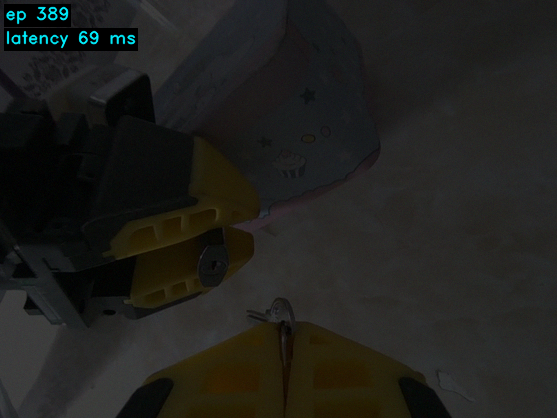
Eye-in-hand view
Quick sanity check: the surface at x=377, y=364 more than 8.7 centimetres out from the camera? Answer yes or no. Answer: No.
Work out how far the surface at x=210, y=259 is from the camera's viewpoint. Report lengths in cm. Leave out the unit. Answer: 15.0
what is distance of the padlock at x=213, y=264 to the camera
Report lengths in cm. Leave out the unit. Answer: 15.3
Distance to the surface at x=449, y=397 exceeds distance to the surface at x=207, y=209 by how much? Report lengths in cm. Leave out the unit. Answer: 2.1
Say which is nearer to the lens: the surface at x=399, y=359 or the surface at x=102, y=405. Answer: surface at x=399, y=359
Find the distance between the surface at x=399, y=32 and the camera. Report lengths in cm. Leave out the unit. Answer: 24.2
